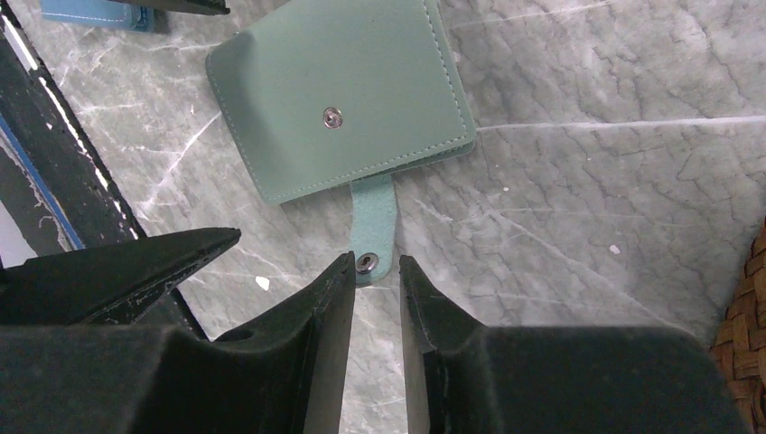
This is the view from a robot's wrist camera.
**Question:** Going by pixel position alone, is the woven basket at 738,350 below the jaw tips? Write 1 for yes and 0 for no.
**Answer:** 1

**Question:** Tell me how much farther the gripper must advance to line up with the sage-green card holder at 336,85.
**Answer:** 56 mm

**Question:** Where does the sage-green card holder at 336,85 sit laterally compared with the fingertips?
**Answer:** left: 16 mm

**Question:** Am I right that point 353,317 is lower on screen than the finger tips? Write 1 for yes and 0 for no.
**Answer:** 1

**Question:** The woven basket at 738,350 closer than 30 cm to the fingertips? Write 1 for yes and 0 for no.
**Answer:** 1

